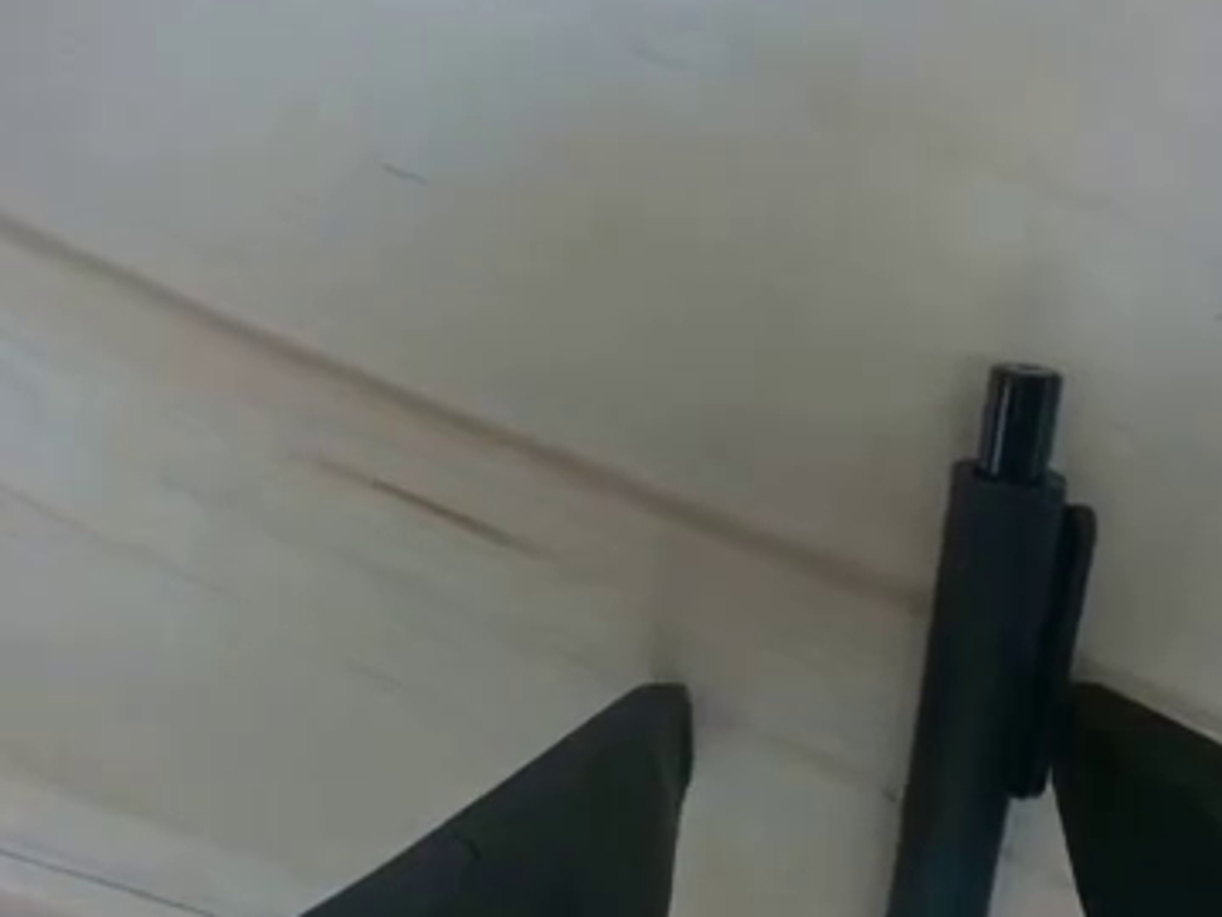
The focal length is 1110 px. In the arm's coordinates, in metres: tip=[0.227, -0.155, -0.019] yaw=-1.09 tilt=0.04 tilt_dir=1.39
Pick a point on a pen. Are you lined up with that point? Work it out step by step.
Pen: at (962, 806)
Going straight down, the gripper lands at: (862, 720)
Gap right in the image ~ 0.009 m
Gap up in the image ~ -0.002 m
Image right, in the arm's axes = (cos(yaw), sin(yaw)) = (cos(-1.09), sin(-1.09)) = (0.462, -0.887)
Image up, in the arm's axes = (-sin(yaw), cos(yaw)) = (0.887, 0.462)
Move = gap right * image right + gap up * image up = 0.009 * (0.462, -0.887) + (-0.002) * (0.887, 0.462) = (0.002, -0.009) m
Goal = tip + move = (0.227, -0.155) + (0.002, -0.009) = (0.229, -0.164) m
Length of the move = sqrt(0.002**2 + (-0.009)**2) = 0.009 m
Lined up (within 0.02 m)? 0.009 < 0.02, so yes
